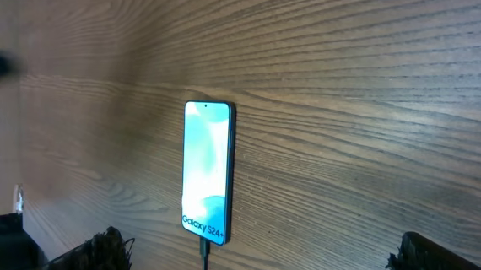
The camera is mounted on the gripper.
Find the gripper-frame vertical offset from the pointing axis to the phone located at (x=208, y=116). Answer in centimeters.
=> Move 2.5 cm down.
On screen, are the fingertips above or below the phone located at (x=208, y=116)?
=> In the image, the fingertips are below the phone located at (x=208, y=116).
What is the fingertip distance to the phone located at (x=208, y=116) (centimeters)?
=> 22.5 cm, roughly.
